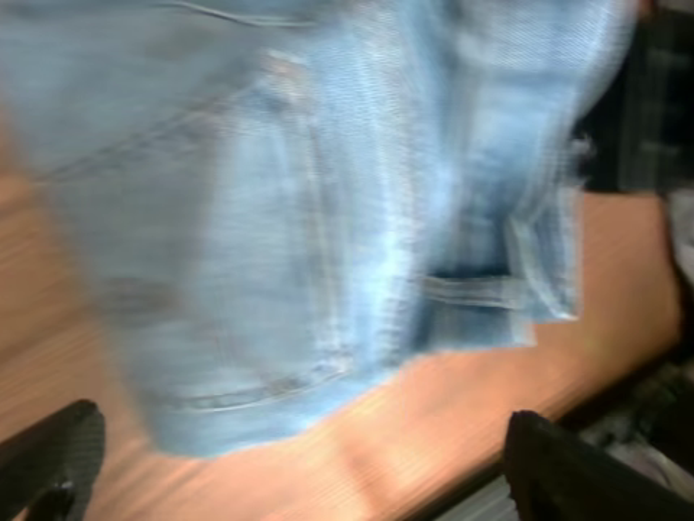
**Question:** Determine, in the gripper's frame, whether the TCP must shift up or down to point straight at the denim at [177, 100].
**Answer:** Up

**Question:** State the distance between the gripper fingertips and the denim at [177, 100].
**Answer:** Approx. 7.2 inches

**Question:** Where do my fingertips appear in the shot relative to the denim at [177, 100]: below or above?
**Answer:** Below

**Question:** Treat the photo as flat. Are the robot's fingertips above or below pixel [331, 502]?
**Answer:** Above

